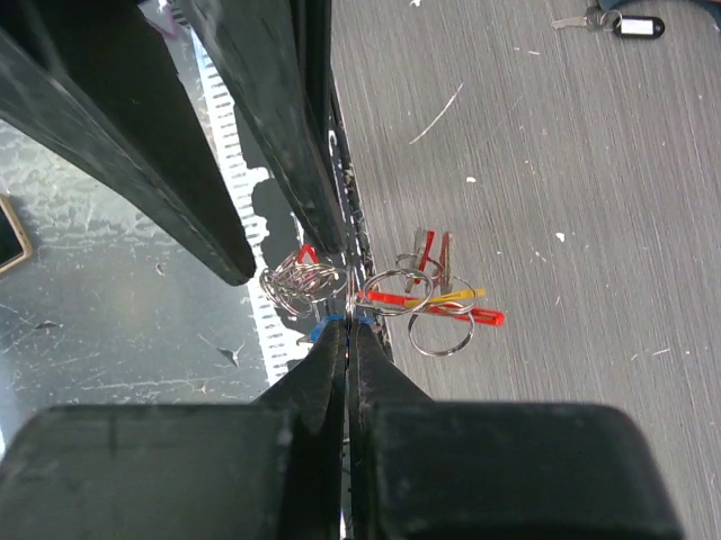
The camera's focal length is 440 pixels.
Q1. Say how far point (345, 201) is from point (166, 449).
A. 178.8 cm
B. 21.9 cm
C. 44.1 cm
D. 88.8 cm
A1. C. 44.1 cm

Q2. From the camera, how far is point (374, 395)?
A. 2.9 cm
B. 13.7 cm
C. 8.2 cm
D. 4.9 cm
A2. C. 8.2 cm

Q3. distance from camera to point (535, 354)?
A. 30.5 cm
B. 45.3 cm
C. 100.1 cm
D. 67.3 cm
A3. B. 45.3 cm

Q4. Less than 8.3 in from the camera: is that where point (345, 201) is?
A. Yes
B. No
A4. B. No

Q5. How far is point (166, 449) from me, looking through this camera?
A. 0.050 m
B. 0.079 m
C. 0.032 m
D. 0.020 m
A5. C. 0.032 m

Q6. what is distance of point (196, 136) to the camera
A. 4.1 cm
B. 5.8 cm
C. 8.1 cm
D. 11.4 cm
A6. D. 11.4 cm

